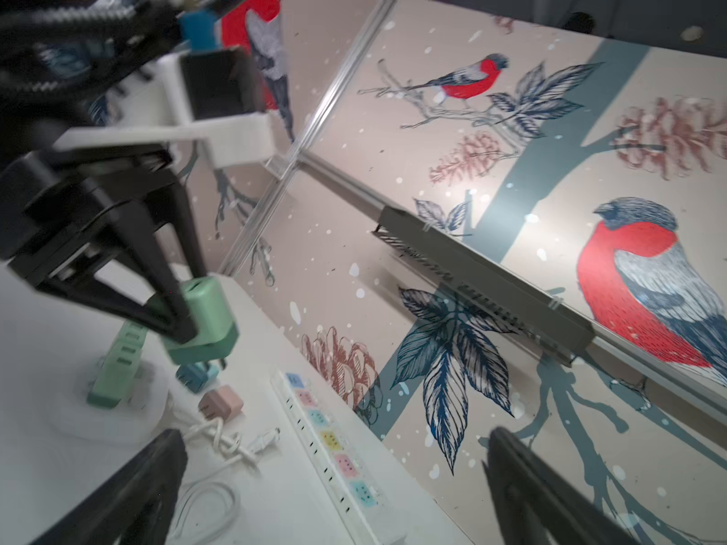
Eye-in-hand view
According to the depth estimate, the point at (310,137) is 913 mm from the camera.
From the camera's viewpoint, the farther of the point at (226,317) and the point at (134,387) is the point at (134,387).
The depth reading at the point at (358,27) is 882 mm.
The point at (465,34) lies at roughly 823 mm from the camera.
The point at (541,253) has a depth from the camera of 670 mm.
